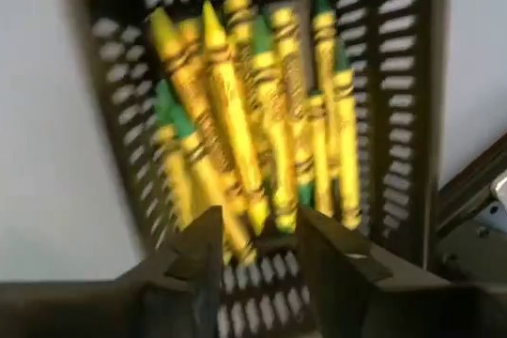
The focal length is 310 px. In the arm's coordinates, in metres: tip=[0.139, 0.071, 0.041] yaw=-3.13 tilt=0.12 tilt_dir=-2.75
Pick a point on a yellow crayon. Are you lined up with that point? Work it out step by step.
Yellow crayon: pixel (181, 70)
Going straight down, the gripper lands at: (249, 189)
Offset right in the picture ≈ -0.027 m
Offset up in the picture ≈ 0.050 m
Picture right, in the arm's axes = (cos(yaw), sin(yaw)) = (cos(-3.13), sin(-3.13)) = (-1.000, -0.012)
Picture up, in the arm's axes = (-sin(yaw), cos(yaw)) = (0.012, -1.000)
Move = offset right * picture right + offset up * picture up = -0.027 * (-1.000, -0.012) + 0.050 * (0.012, -1.000) = (0.028, -0.050) m
Goal = tip + move = (0.139, 0.071) + (0.028, -0.050) = (0.167, 0.021) m
Distance to move = sqrt(0.028^2 + (-0.050)^2) = 0.057 m
Lined up (within 0.02 m)? 0.057 >= 0.02, so no
